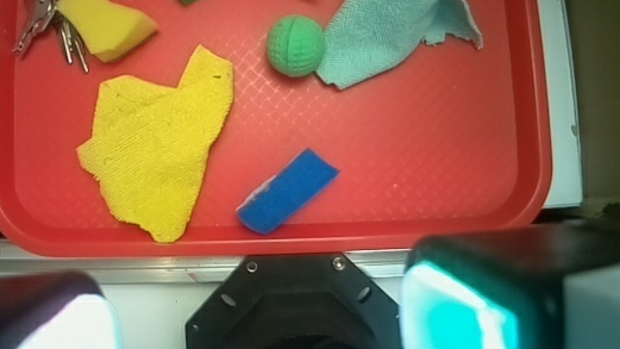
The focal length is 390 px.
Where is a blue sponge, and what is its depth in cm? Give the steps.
Location: (286, 189)
Opposite edges: (246, 226), (324, 160)
Apparent span = √((324 − 246)² + (226 − 160)²) = 102 px
Real span ≈ 7.0 cm
Distance = focal length × real span / apparent span = 390 × 7.0 / 102 = 26.8 cm
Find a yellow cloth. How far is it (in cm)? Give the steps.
Location: (155, 142)
Opposite edges: (94, 113), (209, 154)
Apparent span = √((209 − 94)² + (154 − 113)²) = 122 px
Real span ≈ 8.9 cm
Distance = focal length × real span / apparent span = 390 × 8.9 / 122 = 28.5 cm
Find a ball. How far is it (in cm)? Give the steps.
Location: (295, 45)
Opposite edges: (265, 46), (325, 46)
Apparent span = 325 − 265 = 60 px
Real span ≈ 4.0 cm
Distance = focal length × real span / apparent span = 390 × 4.0 / 60 = 26.0 cm
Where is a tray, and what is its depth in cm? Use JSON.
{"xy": [438, 174], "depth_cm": 28.9}
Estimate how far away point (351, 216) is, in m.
0.286
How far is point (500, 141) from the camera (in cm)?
29.1
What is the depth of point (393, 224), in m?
0.284
